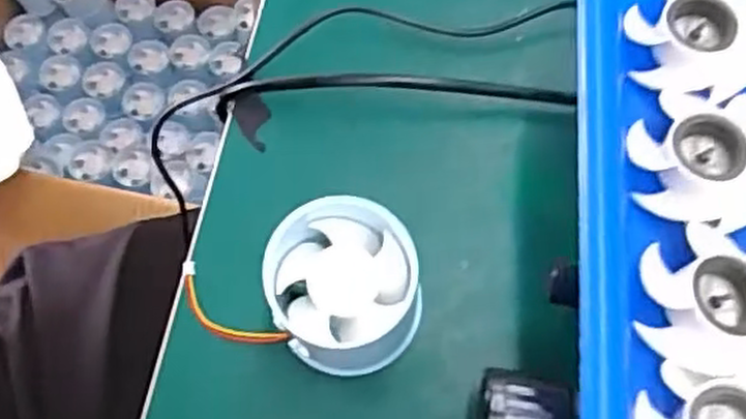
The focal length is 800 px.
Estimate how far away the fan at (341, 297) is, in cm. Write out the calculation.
Opposite edges: (341, 195), (341, 378)
Actual size ~ 6.5 cm
Size in the image = 378 - 195 = 183 px
Depth = focal length * actual size / size in the image = 800 * 6.5 / 183 = 28.4 cm
